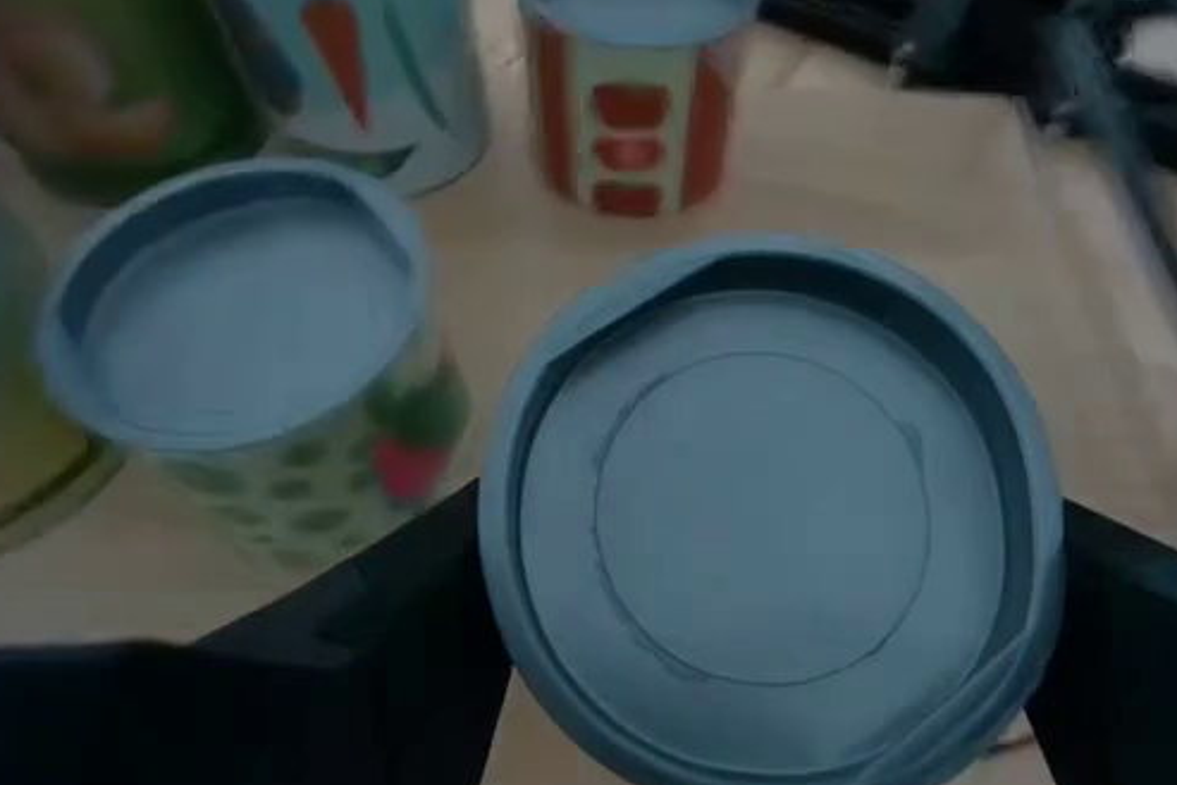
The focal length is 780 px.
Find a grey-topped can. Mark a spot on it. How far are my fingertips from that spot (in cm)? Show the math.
Where the fingertips would meet: pixel (769, 514), depth ≈ 11.0 cm
Grey-topped can: pixel (244, 351), depth ≈ 13.7 cm
Ahead = object depth − fingertip depth = 13.7 − 11.0 = 2.7 cm
Right of the fingertips ≈ -9.1 cm
Down from the fingertips ≈ -2.4 cm
Total distance = √(ahead² + right² + down²) = √(2.7² + (-9.1)² + (-2.4)²) = 9.8 cm
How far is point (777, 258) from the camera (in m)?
0.097
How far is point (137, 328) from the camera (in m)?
0.136
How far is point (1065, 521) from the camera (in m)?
0.088
